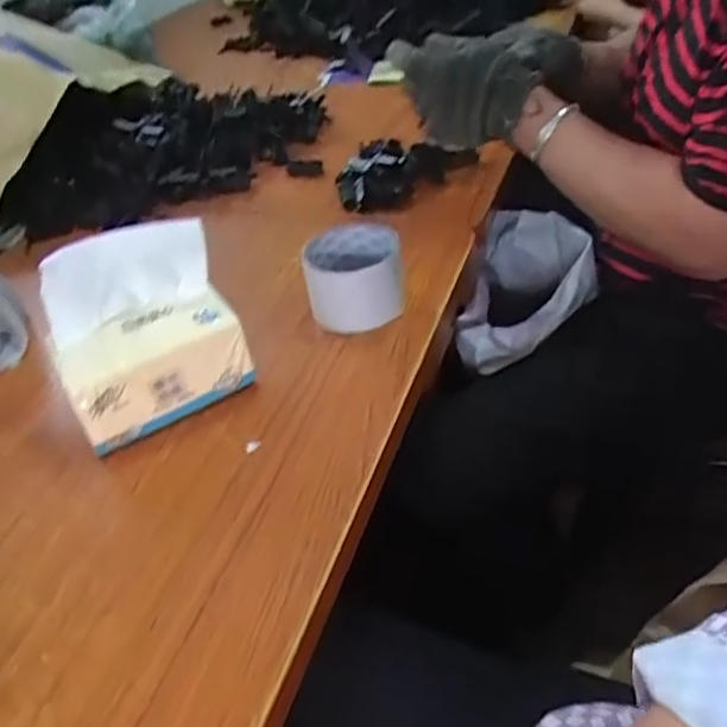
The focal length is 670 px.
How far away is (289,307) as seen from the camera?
2.177 ft

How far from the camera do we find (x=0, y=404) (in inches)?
22.16

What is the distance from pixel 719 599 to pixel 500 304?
437 millimetres

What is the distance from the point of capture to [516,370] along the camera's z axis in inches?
28.51

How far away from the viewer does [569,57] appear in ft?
2.39

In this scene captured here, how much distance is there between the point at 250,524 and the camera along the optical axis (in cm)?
44.4

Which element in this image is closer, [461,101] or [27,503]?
[27,503]

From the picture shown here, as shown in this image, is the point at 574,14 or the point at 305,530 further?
the point at 574,14

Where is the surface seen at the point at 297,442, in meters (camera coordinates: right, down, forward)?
(-0.050, 0.059, 0.502)

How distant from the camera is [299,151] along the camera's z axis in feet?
2.92

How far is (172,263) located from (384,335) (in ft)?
0.60

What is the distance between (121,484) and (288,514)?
0.12 m

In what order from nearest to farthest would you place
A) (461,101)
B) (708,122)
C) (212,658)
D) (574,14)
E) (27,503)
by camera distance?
(212,658), (27,503), (708,122), (461,101), (574,14)

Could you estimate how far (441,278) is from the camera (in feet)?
2.51

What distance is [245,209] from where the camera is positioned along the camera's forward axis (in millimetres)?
783

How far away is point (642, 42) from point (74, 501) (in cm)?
67.5

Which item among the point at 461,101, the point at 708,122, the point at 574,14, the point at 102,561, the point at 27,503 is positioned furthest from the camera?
the point at 574,14

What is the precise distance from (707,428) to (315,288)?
0.44m

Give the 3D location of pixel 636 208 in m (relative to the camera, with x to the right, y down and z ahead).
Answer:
(0.235, -0.133, 0.575)

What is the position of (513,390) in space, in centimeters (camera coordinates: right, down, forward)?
(16.1, 2.9, 71.6)

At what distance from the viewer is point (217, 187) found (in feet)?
2.68

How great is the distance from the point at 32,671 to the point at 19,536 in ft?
0.33

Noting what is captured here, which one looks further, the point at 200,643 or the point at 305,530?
the point at 305,530
